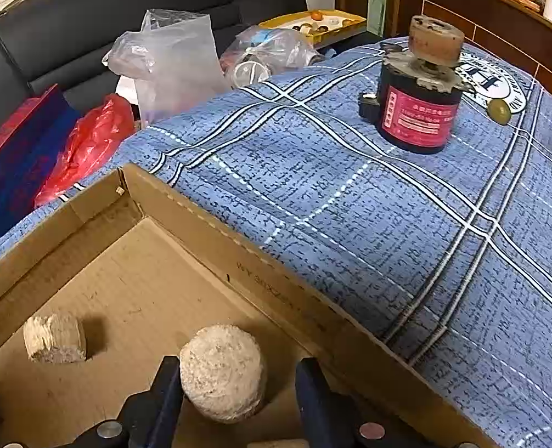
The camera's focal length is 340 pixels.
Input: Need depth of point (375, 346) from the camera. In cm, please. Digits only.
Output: 9.5
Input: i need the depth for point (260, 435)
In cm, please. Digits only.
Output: 10.8
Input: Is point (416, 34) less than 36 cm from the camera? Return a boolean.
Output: true
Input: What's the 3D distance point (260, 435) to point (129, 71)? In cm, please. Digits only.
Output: 58.5
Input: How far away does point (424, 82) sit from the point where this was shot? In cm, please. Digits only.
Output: 17.9
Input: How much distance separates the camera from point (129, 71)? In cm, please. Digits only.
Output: 50.6
